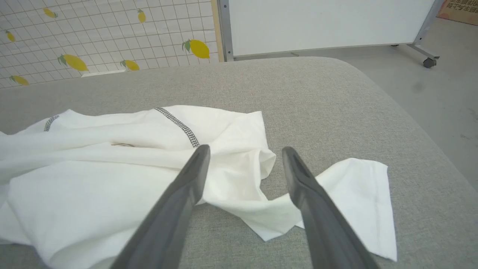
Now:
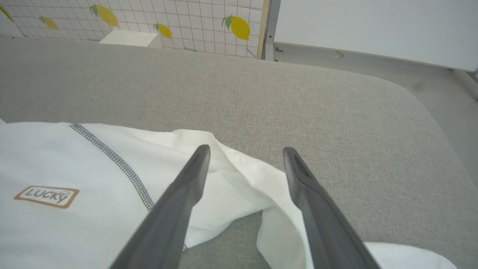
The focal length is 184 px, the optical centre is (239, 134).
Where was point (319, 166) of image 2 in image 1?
[266, 120]
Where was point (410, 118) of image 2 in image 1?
[340, 76]
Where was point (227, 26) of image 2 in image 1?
[188, 49]
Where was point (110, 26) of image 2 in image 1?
[79, 71]
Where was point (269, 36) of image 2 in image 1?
[228, 52]
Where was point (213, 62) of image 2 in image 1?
[172, 70]
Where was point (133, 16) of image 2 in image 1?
[100, 58]
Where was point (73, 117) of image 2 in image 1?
hidden
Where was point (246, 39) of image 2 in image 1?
[207, 57]
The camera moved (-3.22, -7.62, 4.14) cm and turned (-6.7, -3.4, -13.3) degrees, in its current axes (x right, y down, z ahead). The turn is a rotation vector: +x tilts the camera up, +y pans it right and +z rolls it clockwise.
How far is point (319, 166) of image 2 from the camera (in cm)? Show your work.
In image 1: (266, 120)
Lens distortion: small
Without the rotation = (266, 120) rotated by (6.7, 3.4, 13.3) degrees = (283, 106)
Disparity in y = 106 − 166 = -60 px
Pixels from centre = 106 − 134 = -28 px
Depth = (focal length × move down − pixels from centre × move ahead) / disparity = (184 × (-7.62) − (-28) × 4.14) / (-60) = (-1402.08 − (-115.92)) / (-60) = -1286.16 / (-60) = 21.4 cm
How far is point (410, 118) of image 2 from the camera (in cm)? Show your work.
In image 1: (340, 76)
Lens distortion: too large to triangulate
Depth by eye ≈ 28.8 cm
